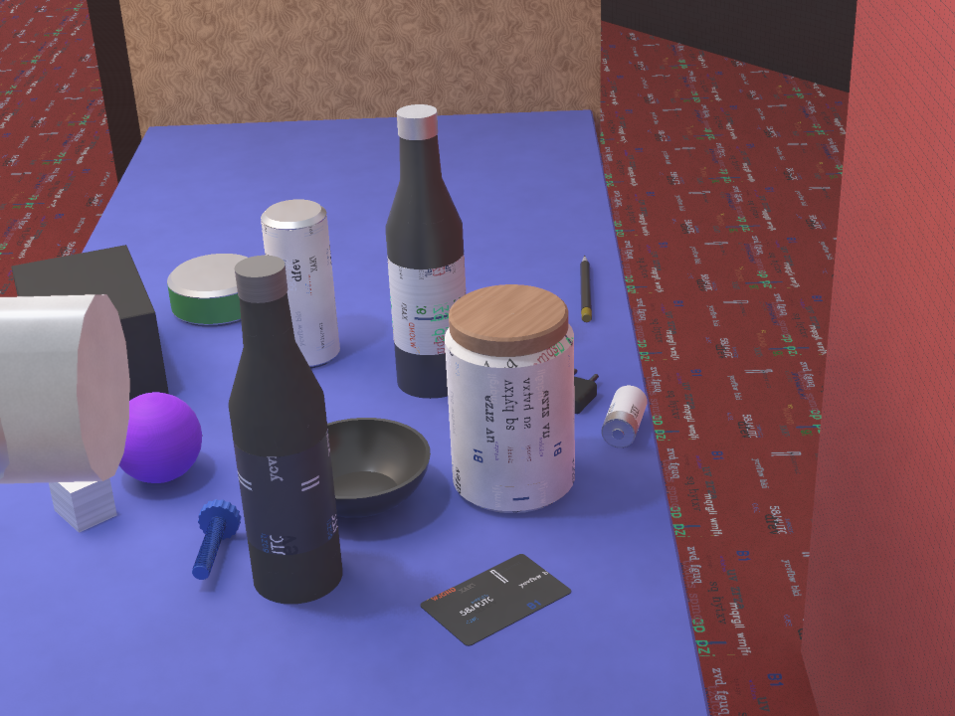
- point x=827, y=521 camera depth: 1.97 metres.
- camera-to-bottle at x=423, y=257 distance: 1.13 metres.
- 3D dist the card at x=494, y=599 to the bottle at x=423, y=257: 0.29 metres.
- point x=581, y=381 farther than point x=271, y=291 by: 0.30 metres.
- camera-to-point x=922, y=182 distance: 1.47 metres.
- range to the card at x=494, y=599: 0.97 metres.
